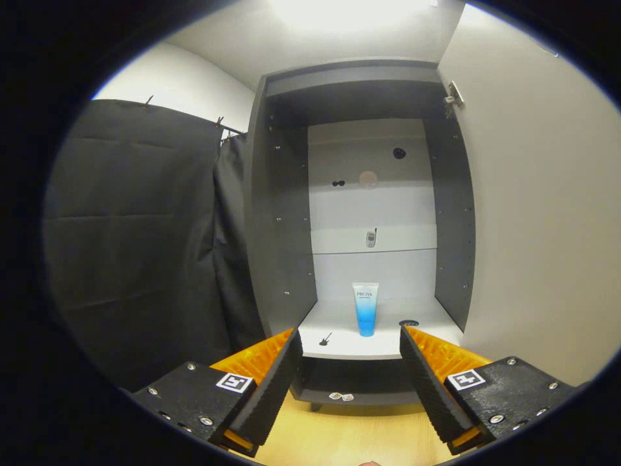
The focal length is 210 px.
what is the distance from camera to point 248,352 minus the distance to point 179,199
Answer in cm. Estimated -79.9 centimeters.
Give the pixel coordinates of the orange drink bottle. I can't tell, because I don't see any orange drink bottle.
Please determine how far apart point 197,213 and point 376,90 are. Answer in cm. Best guess: 100.1 centimeters.
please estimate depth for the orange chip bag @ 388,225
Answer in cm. I don't see the orange chip bag anywhere in the frame.
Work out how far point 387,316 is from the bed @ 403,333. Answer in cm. This photo doesn't show any bed.
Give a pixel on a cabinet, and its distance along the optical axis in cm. 280,194, 41.8 centimeters
